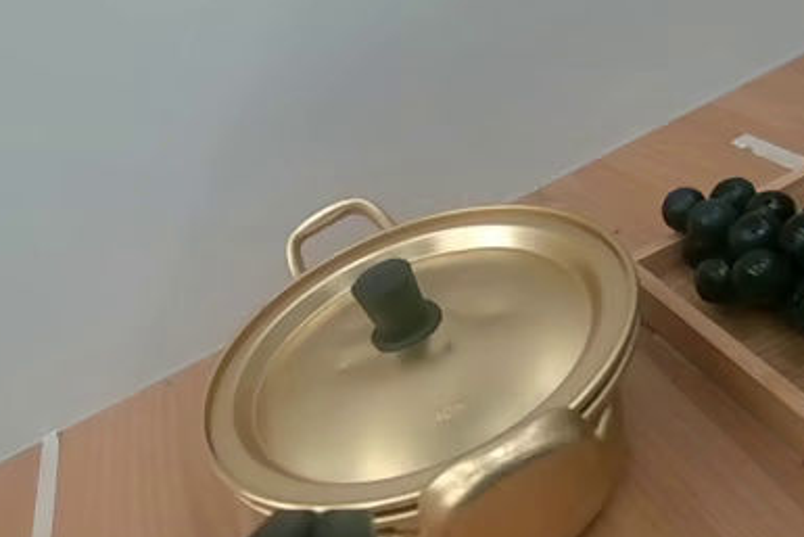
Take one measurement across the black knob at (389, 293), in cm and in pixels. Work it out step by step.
Physical span: about 3.1 cm
Endpoints: (376, 266), (414, 343)
Apparent span = sqrt((414 - 376)^2 + (343 - 266)^2) = 86 px
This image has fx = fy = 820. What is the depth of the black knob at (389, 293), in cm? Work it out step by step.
Depth = focal length * physical span / apparent span = 820 * 3.1 / 86 = 29.6 cm
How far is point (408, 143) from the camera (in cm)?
48.1
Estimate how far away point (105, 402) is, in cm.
50.6
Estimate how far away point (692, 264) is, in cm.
36.9
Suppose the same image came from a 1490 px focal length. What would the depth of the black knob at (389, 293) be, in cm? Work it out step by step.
Depth = focal length * physical span / apparent span = 1490 * 3.1 / 86 = 53.7 cm
